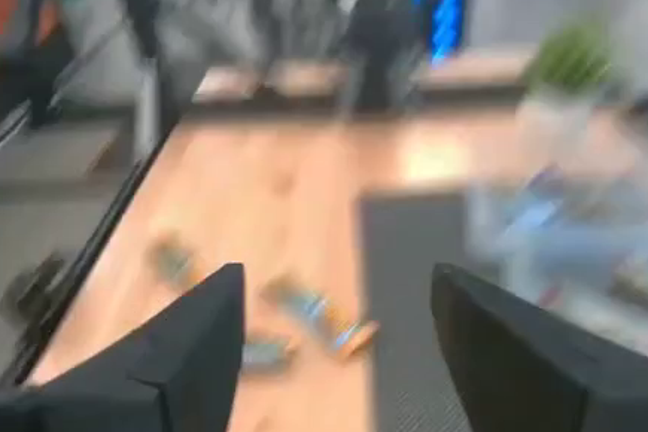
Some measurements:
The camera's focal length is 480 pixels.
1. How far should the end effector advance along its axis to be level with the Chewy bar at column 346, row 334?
approx. 28.3 centimeters
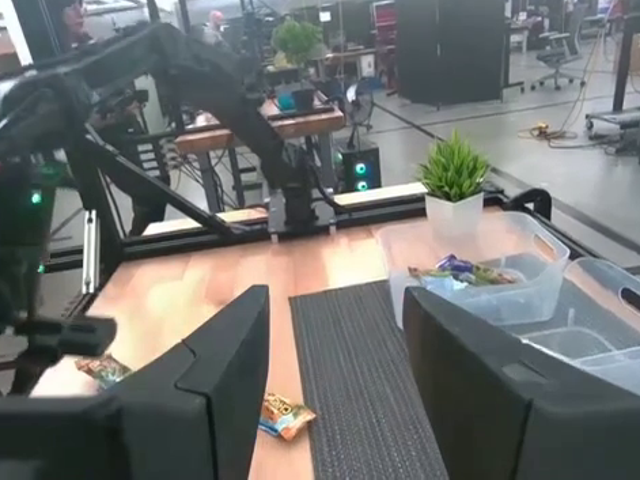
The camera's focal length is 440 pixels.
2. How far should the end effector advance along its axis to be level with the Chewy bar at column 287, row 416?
approx. 22.3 centimeters
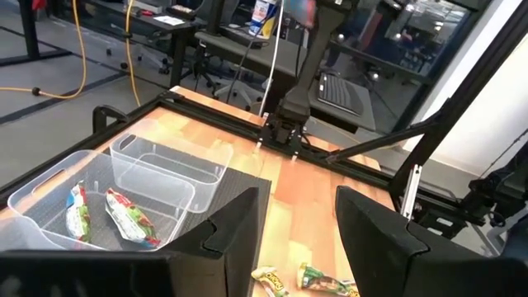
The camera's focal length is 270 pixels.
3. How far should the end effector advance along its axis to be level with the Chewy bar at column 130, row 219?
approx. 23.4 centimeters
